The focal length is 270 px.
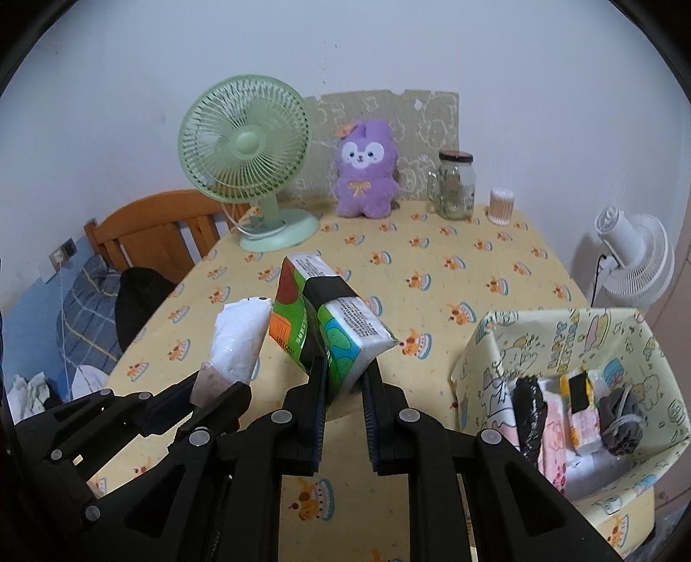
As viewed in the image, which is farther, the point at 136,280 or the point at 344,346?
the point at 136,280

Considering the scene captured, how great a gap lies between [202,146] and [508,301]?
1.605 feet

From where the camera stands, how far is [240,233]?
558 millimetres

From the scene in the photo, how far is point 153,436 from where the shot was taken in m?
0.205

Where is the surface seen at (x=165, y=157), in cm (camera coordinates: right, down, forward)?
(-54.3, -42.7, 59.2)

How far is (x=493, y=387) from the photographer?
0.420 ft

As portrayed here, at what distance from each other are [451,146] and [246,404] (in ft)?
2.076

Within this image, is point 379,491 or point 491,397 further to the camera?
point 379,491

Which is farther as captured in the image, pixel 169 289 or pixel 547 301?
pixel 169 289

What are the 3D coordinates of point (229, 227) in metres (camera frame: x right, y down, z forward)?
(-0.329, -0.204, 0.701)

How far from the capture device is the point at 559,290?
0.307m

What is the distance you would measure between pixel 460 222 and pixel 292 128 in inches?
14.45

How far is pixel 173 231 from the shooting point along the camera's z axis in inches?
29.54

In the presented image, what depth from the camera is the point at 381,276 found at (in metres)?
0.381

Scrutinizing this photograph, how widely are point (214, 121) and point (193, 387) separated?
1.207ft

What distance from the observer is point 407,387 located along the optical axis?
0.238 m

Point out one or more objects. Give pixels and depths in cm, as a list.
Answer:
- green tissue pack [328, 319]: 10.3 cm
- fabric basket [480, 346]: 15.9 cm

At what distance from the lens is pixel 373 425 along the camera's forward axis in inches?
3.01
